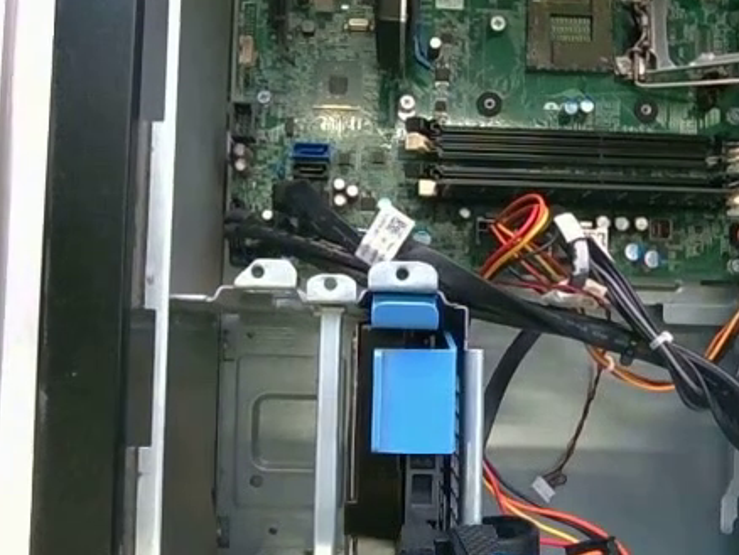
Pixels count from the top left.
In three-dimensional space, how far apart are the surface at (199, 444) and the surface at (203, 333)? No need to be exact.
Answer: 46 mm.
How far is the surface at (383, 422) to the surface at (377, 76)? No need to be exact.
Answer: 199 mm.
Depth check: is the surface at (719, 414) in front of the surface at (203, 333) from the camera's point of view?
Answer: Yes.
How far off is the surface at (429, 149) from whoever took this picture? No need to be exact.
Answer: 299 mm.
is the surface at (383, 422) closer than 100 mm to the camera
Answer: No.
